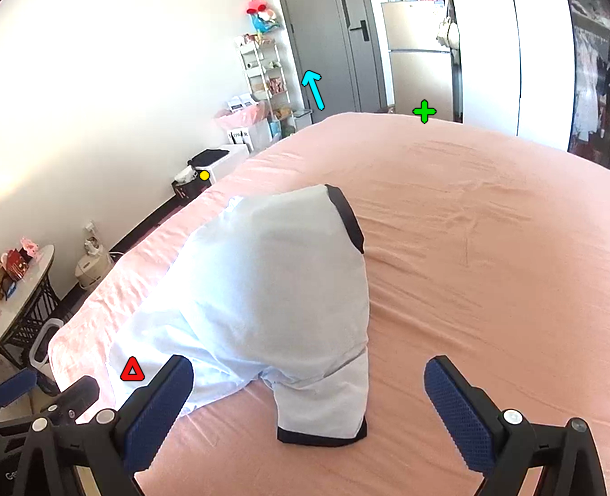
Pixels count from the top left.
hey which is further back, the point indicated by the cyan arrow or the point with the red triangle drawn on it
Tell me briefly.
My answer is the point indicated by the cyan arrow.
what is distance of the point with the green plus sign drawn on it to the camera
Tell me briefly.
68 inches or so.
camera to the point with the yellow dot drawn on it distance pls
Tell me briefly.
Close to 70 inches.
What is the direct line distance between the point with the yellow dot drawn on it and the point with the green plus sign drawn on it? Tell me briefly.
approx 64 inches
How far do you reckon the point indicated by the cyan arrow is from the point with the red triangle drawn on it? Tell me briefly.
115 inches
